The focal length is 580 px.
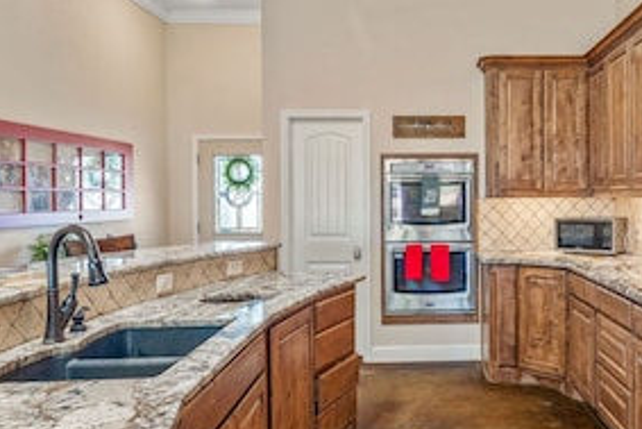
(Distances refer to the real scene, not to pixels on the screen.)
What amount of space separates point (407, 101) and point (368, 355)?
206cm

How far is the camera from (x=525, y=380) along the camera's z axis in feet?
12.5

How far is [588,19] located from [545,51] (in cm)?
43

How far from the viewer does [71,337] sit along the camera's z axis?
205 centimetres

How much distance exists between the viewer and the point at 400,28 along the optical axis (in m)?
4.63

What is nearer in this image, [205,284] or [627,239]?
[205,284]

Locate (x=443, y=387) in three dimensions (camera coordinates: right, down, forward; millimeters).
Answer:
(878, 1197, 3936)

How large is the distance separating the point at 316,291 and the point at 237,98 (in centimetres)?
447

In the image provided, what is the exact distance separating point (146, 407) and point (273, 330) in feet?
3.35

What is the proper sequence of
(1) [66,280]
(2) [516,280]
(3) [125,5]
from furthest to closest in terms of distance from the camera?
(3) [125,5], (2) [516,280], (1) [66,280]

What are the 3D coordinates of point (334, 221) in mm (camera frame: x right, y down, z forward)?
(164, 54, 4780)

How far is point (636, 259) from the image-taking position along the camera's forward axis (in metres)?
3.48

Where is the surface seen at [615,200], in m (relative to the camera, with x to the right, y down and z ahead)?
(2.27, -0.10, 4.06)

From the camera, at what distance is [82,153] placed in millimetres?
5571

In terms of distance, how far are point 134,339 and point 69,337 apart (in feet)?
0.86

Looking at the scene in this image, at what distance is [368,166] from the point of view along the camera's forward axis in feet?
15.3

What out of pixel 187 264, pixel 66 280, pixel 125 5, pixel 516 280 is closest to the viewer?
pixel 66 280

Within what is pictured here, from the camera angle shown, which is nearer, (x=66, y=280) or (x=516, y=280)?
(x=66, y=280)

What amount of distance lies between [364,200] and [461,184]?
80cm

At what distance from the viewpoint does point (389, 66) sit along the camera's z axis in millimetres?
4650

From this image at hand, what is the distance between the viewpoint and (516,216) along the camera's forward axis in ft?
14.2

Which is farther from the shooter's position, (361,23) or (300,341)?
(361,23)

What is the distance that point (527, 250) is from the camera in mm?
4194
